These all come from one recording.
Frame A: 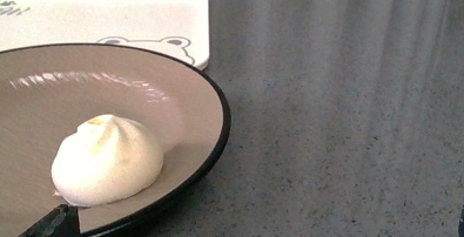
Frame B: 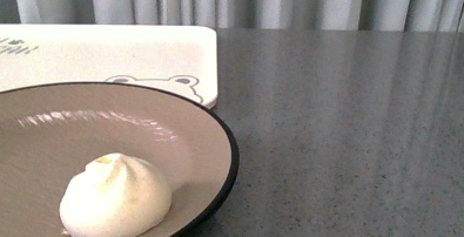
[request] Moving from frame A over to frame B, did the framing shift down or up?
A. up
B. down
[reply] A. up
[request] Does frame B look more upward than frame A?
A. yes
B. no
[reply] A. yes
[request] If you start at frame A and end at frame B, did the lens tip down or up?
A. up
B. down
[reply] A. up
